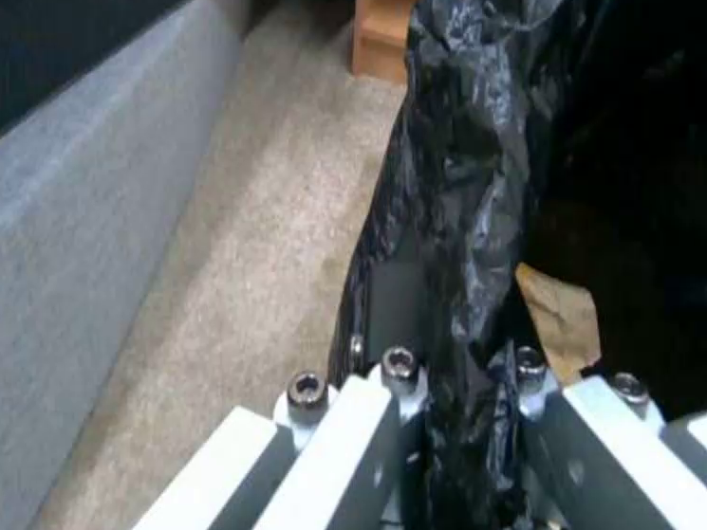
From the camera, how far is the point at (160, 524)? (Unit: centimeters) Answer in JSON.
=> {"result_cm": 6.7}
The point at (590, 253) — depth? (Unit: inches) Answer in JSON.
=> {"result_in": 9.0}
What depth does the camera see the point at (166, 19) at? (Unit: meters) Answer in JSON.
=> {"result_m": 0.461}
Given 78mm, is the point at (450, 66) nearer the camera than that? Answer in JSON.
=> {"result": false}
